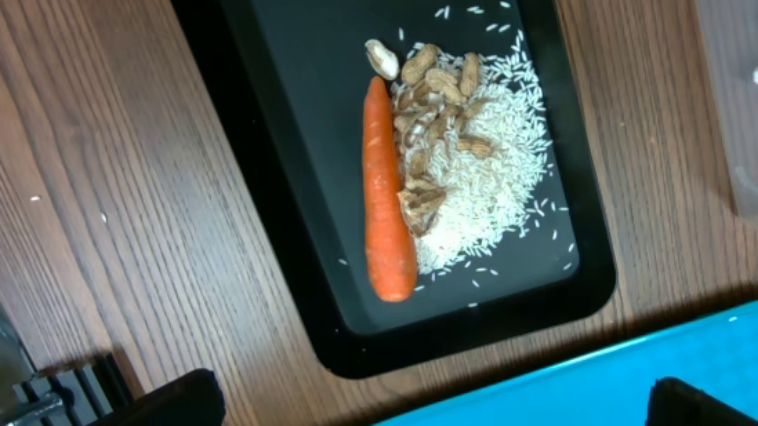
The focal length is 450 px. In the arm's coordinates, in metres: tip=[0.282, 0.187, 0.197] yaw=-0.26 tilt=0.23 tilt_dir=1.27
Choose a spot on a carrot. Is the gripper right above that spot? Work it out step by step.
Carrot: pixel (390, 250)
Spot straight below the gripper: (433, 227)
Error right in the image ≈ -0.025 m
Error up in the image ≈ -0.014 m
Image right, in the arm's axes = (cos(yaw), sin(yaw)) = (cos(-0.26), sin(-0.26)) = (0.966, -0.257)
Image up, in the arm's axes = (-sin(yaw), cos(yaw)) = (0.257, 0.966)
Move = error right * image right + error up * image up = -0.025 * (0.966, -0.257) + (-0.014) * (0.257, 0.966) = (-0.028, -0.007) m
New position = tip + move = (0.282, 0.187) + (-0.028, -0.007) = (0.254, 0.180) m
Length of the move = sqrt((-0.028)^2 + (-0.007)^2) = 0.029 m
Lined up (within 0.02 m)? 0.029 >= 0.02, so no
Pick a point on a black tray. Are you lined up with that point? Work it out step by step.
Black tray: pixel (276, 37)
Spot straight below the gripper: (433, 227)
Error right in the image ≈ -0.094 m
Error up in the image ≈ 0.109 m
Image right, in the arm's axes = (cos(yaw), sin(yaw)) = (cos(-0.26), sin(-0.26)) = (0.966, -0.257)
Image up, in the arm's axes = (-sin(yaw), cos(yaw)) = (0.257, 0.966)
Move = error right * image right + error up * image up = -0.094 * (0.966, -0.257) + 0.109 * (0.257, 0.966) = (-0.063, 0.129) m
New position = tip + move = (0.282, 0.187) + (-0.063, 0.129) = (0.219, 0.316) m
Length of the move = sqrt((-0.063)^2 + 0.129^2) = 0.144 m
Lined up (within 0.02 m)? 0.144 >= 0.02, so no
